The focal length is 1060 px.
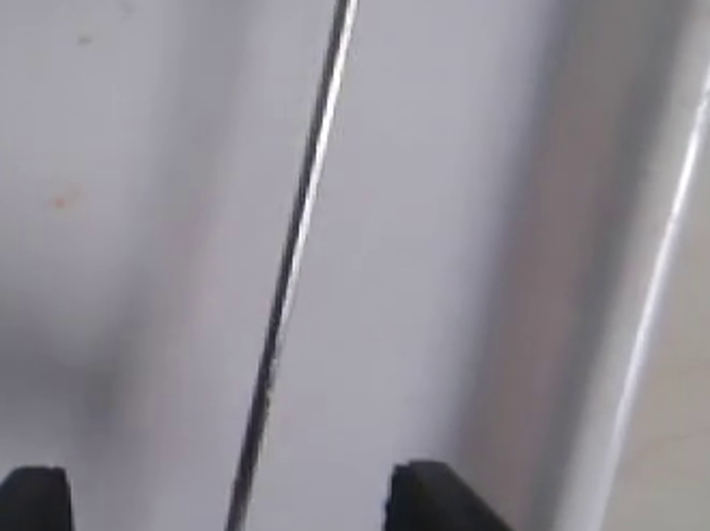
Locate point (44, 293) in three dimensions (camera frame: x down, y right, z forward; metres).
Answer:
(0.004, -0.041, 0.137)

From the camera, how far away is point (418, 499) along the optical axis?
108 millimetres

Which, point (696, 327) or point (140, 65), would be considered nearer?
point (140, 65)

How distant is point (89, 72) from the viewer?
0.429ft

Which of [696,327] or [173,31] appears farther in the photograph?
[696,327]

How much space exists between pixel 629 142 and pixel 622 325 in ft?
0.084

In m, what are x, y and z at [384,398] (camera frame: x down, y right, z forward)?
(0.018, 0.004, 0.147)

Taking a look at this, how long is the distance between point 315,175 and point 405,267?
18mm

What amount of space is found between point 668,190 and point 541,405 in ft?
0.108

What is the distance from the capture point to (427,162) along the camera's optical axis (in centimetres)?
14.0

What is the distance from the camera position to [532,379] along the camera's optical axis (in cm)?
14.7

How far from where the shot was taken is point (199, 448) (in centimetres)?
14.5

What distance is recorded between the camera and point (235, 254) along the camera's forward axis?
0.139 meters

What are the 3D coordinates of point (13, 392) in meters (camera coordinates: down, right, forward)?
(0.017, -0.046, 0.140)

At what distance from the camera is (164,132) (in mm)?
134

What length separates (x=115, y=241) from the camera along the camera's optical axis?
0.137 m

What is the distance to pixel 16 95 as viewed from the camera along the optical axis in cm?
13.0

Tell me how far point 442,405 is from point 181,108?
54 mm

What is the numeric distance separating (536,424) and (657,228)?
0.030m

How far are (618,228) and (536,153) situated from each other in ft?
0.046
